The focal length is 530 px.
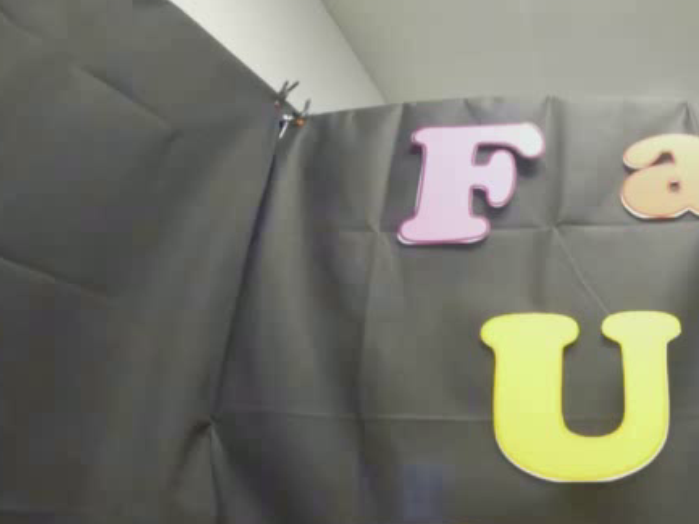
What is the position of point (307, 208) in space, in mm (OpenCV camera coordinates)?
(-108, -148, 1271)

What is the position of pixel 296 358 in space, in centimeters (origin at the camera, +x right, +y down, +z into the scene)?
(-11.4, 21.6, 104.3)

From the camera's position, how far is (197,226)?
1152mm

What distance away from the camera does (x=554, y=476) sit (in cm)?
72.4

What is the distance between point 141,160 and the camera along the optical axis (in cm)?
103.6

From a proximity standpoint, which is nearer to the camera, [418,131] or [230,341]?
[230,341]

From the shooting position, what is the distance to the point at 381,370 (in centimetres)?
96.2

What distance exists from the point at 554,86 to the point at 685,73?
32.97 inches

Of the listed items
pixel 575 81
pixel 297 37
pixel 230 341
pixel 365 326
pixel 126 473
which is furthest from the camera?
pixel 575 81

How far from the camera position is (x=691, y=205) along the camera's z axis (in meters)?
0.888

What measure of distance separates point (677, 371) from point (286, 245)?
2.942 ft

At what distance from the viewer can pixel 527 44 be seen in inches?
107.50

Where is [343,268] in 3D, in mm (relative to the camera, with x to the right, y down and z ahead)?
(-15, 15, 1128)

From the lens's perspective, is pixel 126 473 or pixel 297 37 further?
pixel 297 37

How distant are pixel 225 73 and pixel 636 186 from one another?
1.089 m

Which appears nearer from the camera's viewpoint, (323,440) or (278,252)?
(323,440)

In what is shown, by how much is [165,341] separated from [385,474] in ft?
1.722

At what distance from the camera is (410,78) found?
132.91 inches

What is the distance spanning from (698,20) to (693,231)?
2.140 m

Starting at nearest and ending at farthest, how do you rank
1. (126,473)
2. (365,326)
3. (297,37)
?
(126,473), (365,326), (297,37)

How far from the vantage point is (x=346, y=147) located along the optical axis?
1.354m

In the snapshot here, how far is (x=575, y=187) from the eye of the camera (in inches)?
40.59

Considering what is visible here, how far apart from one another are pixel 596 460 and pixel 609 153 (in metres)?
0.774
